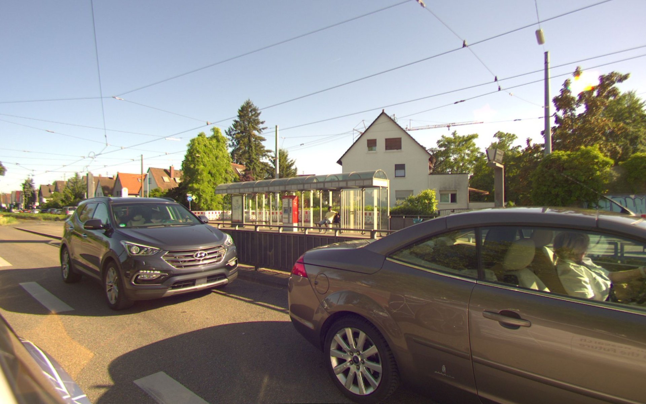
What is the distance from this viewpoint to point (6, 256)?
1064 cm

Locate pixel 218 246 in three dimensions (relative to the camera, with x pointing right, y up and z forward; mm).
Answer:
(-1586, -712, 5340)

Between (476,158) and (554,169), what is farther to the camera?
(476,158)

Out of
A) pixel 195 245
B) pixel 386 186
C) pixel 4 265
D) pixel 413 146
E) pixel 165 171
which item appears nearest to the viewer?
pixel 195 245

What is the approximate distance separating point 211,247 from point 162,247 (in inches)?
27.9

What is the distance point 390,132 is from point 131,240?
33.9m

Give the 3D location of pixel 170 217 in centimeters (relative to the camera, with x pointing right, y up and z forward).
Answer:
(-311, -33, 706)

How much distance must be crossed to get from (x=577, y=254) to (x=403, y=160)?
112 feet

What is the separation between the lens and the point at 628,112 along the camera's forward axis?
36267 mm

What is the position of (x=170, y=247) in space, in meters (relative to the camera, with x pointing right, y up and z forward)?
(-2.07, -0.63, 4.71)

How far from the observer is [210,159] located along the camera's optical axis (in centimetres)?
4681

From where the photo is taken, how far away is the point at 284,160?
64.8 m

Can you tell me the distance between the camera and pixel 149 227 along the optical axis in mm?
5434

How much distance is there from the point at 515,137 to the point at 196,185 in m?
41.2

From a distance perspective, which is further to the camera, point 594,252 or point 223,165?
point 223,165

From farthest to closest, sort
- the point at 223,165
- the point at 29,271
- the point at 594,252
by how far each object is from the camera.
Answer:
the point at 223,165 → the point at 29,271 → the point at 594,252

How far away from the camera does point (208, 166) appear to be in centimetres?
4596

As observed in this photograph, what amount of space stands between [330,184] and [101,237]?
11.6 meters

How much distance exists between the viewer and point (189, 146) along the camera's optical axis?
149 ft

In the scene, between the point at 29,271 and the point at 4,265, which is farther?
the point at 4,265

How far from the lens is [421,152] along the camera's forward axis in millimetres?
35186

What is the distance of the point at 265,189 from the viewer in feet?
63.2

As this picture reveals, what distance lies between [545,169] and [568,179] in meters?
1.27
